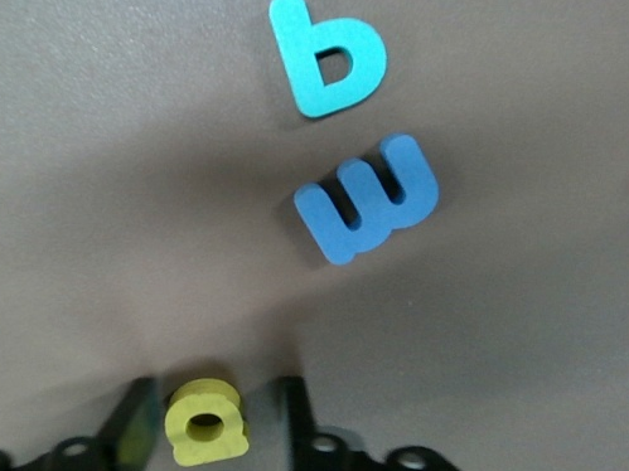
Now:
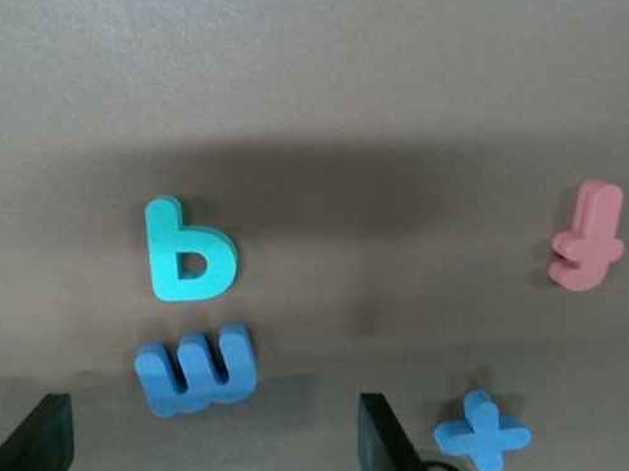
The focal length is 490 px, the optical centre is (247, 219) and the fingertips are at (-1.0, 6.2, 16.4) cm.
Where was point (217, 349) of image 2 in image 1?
[383, 165]
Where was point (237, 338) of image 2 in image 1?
[405, 141]
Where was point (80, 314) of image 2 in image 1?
[215, 165]
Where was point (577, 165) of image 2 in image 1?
out of view
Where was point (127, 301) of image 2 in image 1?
[265, 140]
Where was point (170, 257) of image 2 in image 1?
[309, 61]
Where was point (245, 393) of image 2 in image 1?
[427, 207]
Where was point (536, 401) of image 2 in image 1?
out of view
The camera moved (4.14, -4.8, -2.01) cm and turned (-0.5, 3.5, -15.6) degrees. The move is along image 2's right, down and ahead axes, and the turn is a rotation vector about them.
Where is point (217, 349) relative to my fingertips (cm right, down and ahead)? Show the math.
Same point in image 1: (383, 165)
Lens distortion: small
Corrected for the turn = (383, 165) rotated by (0.5, -3.5, 15.6) degrees = (362, 196)
Disparity in y = 196 - 349 = -153 px
Pixels from centre = 196 - 219 = -23 px
Depth = (focal length * move down - pixels from centre * move ahead) / disparity = (490 * (-4.8) - (-23) * (-2.01)) / (-153) = (-2352 - 46.23) / (-153) = -2398.23 / (-153) = 15.7 cm
Right of the camera = (x - centre x) * depth / focal length = (217 - 247) * 15.7 / 490 = -1.0 cm
Down from the camera = (y - centre y) * depth / focal length = (349 - 219) * 15.7 / 490 = 4.2 cm
Offset = (right, down, depth) - fingertips = (-1.0, 4.2, 15.7) - (-1.0, 6.2, 16.4) = (0.0, -2.0, -0.7) cm
Between the fingers? no
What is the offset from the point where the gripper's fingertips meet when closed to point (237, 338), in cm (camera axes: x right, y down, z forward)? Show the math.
Same point in image 1: (405, 141)
Lens distortion: small
Corrected for the turn = (405, 141) rotated by (0.5, -3.5, 15.6) degrees = (388, 179)
Disparity in y = 179 - 338 = -159 px
Pixels from centre = 179 - 219 = -40 px
Depth = (focal length * move down - pixels from centre * move ahead) / disparity = (490 * (-4.8) - (-40) * (-2.01)) / (-159) = (-2352 - 80.4) / (-159) = -2432.4 / (-159) = 15.3 cm
Right of the camera = (x - centre x) * depth / focal length = (237 - 247) * 15.3 / 490 = -0.3 cm
Down from the camera = (y - centre y) * depth / focal length = (338 - 219) * 15.3 / 490 = 3.7 cm
Offset = (right, down, depth) - fingertips = (-0.3, 3.7, 15.3) - (-1.0, 6.2, 16.4) = (0.7, -2.5, -1.1) cm
Between the fingers? no
